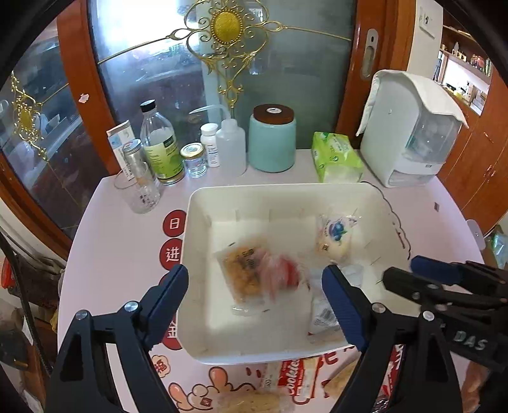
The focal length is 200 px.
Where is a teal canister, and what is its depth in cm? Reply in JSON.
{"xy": [271, 140], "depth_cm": 37.7}
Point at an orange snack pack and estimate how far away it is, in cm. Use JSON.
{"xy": [244, 270], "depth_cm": 26.2}
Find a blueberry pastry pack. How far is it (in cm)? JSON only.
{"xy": [337, 235], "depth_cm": 29.8}
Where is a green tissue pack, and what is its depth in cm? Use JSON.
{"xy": [337, 159], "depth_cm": 37.9}
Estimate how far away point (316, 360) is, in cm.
21.2
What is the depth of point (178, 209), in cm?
38.7
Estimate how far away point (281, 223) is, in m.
0.359
